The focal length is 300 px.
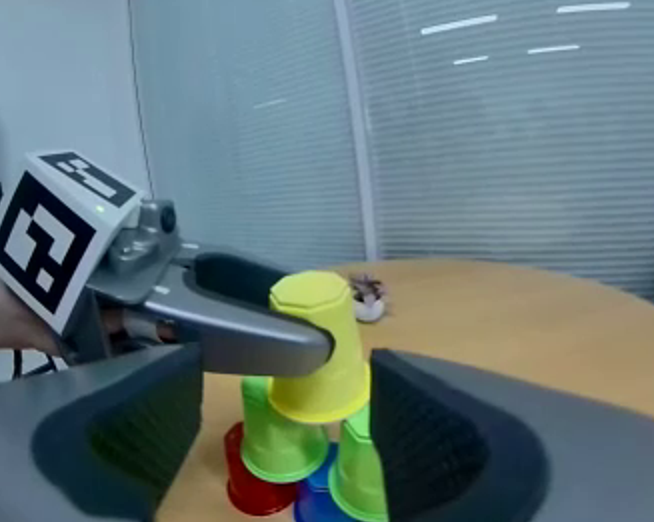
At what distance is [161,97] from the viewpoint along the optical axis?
107.9 centimetres

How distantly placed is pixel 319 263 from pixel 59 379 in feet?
3.20

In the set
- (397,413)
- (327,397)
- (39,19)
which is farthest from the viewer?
(39,19)

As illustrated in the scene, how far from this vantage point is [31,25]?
73.6 centimetres

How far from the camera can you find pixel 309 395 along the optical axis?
181 mm

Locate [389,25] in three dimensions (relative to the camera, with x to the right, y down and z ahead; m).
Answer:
(0.190, -0.630, 0.666)

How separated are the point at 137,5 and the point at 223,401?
1.72 m

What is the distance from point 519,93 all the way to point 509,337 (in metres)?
0.57

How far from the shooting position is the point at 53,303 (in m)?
0.11

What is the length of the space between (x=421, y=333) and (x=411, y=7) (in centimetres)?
79.6

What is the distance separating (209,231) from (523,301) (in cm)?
111.4

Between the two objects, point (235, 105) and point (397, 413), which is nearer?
point (397, 413)

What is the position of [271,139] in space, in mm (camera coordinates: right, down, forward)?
(-184, -405, 936)

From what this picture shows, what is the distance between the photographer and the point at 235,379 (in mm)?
450

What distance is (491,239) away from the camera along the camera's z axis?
2.548 ft

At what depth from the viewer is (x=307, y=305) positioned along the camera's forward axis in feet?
0.55

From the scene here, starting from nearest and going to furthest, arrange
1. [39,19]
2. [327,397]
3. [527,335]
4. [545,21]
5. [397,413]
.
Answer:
[397,413], [327,397], [527,335], [545,21], [39,19]

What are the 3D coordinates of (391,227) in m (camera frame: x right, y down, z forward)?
(0.189, -0.097, 0.886)

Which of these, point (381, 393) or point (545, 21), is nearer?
point (381, 393)

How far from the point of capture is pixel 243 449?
0.23m

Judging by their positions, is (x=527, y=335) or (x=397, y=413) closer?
(x=397, y=413)

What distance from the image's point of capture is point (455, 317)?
0.56m

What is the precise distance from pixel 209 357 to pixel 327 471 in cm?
15.9
